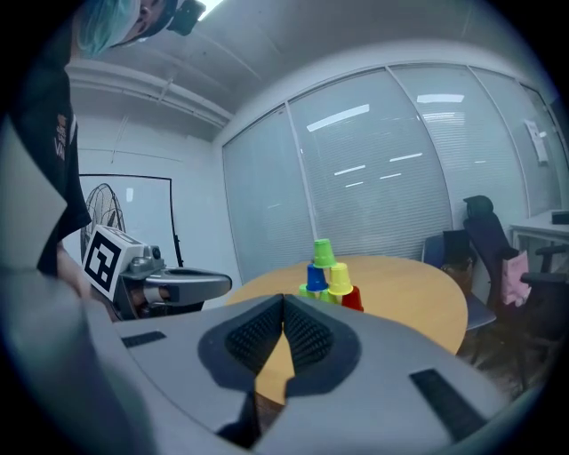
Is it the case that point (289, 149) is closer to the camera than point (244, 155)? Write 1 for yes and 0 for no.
1
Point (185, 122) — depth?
1.42 m.
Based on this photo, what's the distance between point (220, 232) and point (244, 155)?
1.00 m.
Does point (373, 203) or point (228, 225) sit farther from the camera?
Point (228, 225).
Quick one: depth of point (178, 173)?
1.33 m.
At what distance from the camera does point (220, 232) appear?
1.59 m.
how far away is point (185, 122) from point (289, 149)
1.78 m.
